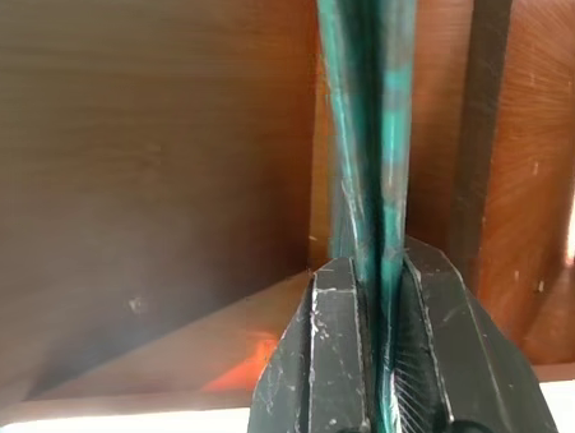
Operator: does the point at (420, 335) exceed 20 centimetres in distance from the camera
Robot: no
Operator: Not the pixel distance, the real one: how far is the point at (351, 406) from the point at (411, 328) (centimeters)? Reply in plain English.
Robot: ~1.8 centimetres
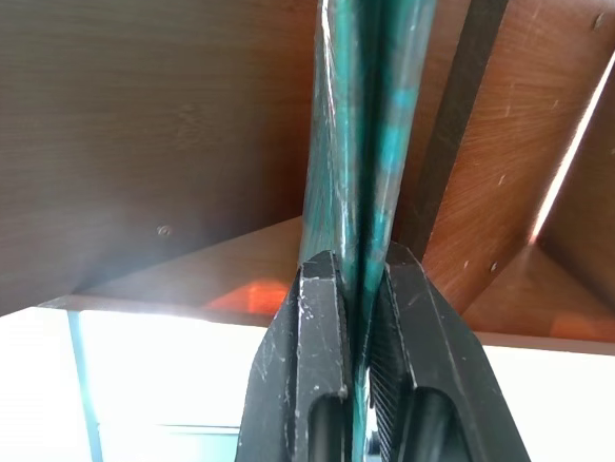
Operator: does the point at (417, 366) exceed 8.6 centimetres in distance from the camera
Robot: no
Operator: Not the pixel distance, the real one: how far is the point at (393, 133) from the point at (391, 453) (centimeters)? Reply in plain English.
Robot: ~5.2 centimetres
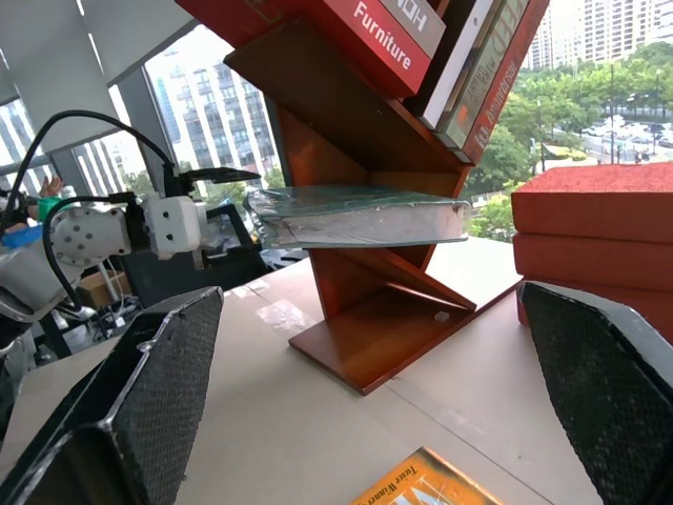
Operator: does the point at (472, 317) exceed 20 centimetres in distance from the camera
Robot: yes
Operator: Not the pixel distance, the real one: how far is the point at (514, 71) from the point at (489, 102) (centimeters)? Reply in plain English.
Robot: ~4.6 centimetres
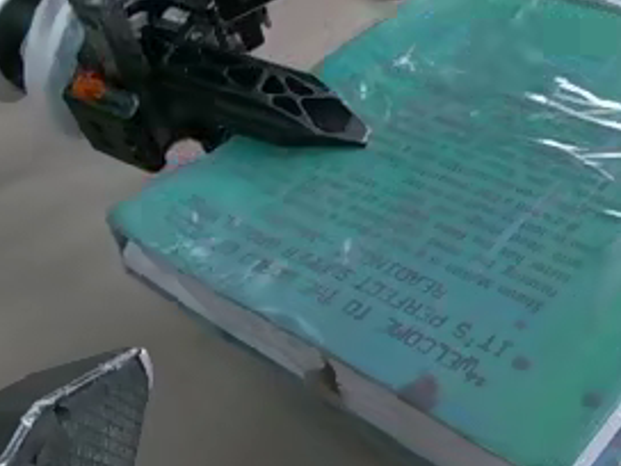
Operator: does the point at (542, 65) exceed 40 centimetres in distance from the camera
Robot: no
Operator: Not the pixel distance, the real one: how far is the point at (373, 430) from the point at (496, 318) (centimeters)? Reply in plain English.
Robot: ~4.3 centimetres
